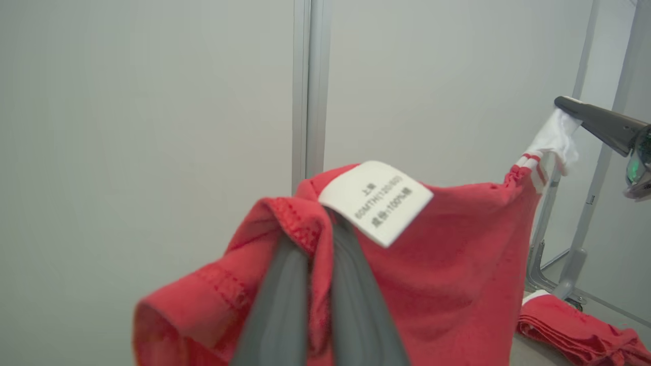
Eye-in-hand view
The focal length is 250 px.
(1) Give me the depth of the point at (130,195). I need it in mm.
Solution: 374 mm
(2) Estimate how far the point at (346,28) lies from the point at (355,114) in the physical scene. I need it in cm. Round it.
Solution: 16 cm
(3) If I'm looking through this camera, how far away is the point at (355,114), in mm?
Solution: 499 mm
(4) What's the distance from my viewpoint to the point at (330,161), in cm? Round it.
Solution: 50 cm
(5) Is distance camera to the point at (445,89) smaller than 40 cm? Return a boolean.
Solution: false
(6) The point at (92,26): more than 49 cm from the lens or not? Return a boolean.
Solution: false
